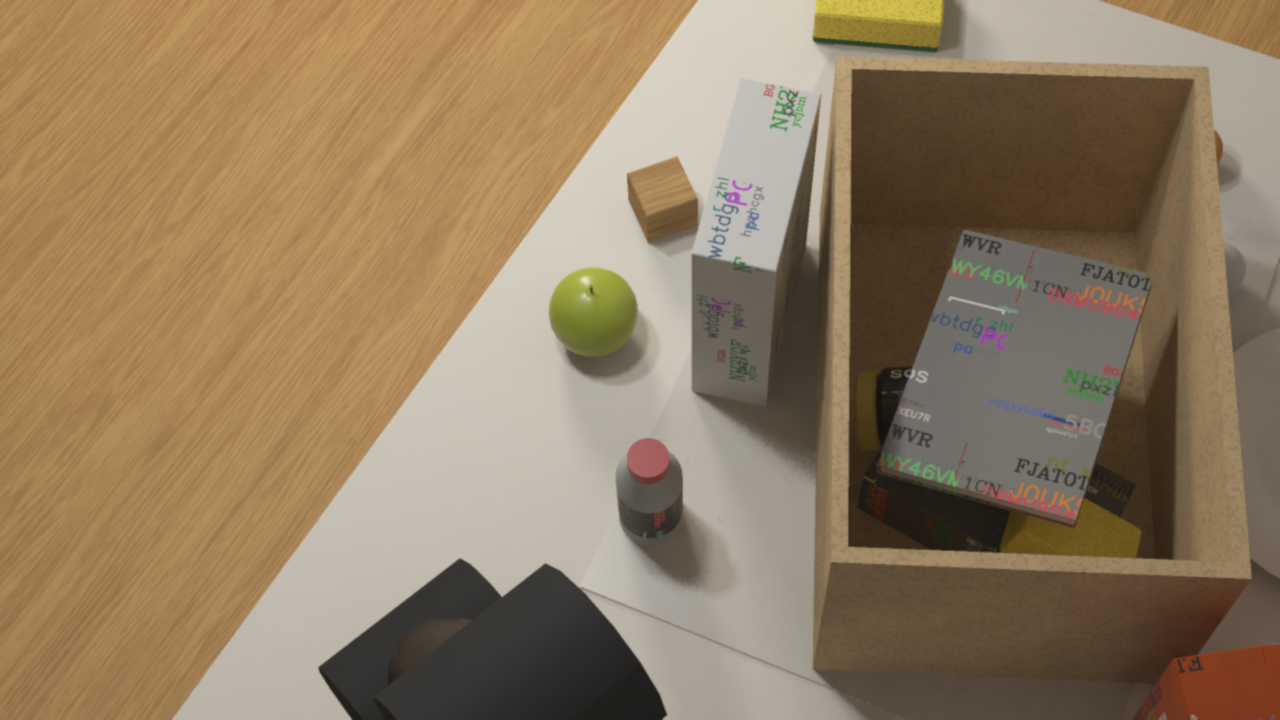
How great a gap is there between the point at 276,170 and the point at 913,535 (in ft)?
4.005

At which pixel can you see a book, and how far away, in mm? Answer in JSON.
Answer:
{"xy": [1016, 377], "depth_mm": 1406}

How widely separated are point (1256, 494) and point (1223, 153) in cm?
30.1

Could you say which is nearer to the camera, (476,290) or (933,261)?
(933,261)

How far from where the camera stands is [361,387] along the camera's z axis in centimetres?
235.2

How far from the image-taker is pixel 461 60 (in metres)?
2.547

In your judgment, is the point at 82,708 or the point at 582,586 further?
the point at 82,708

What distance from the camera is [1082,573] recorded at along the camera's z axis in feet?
4.186

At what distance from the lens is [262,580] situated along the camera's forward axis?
225.1cm

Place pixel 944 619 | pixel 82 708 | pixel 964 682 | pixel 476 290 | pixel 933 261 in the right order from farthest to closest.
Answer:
pixel 476 290, pixel 82 708, pixel 933 261, pixel 964 682, pixel 944 619

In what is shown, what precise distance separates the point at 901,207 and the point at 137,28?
131.6cm

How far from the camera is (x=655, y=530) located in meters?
1.496

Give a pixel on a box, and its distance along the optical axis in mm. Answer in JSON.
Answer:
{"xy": [752, 240], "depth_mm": 1386}

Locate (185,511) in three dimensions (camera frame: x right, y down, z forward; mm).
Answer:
(-508, 169, 2290)

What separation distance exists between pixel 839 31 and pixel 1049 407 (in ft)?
1.467

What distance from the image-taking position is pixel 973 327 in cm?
143.1

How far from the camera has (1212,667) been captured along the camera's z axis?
124.7 centimetres

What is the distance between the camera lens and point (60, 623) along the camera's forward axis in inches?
87.99

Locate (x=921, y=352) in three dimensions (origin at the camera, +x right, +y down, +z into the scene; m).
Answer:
(0.196, -0.005, 1.426)
